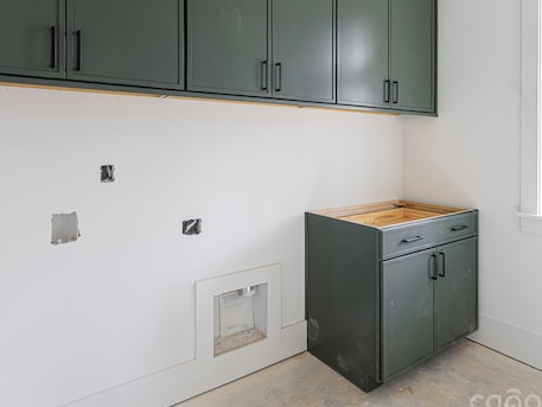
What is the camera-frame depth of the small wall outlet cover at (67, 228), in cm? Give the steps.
Edge pixels: (64, 212), (64, 243)
Physical span across the view ≈ 13.8 cm
Span in pixels = 243 − 212 = 31 px
Focal length ≈ 370 px
Distance = focal length × physical span / span in pixels = 370 × 13.8 / 31 = 164.7 cm
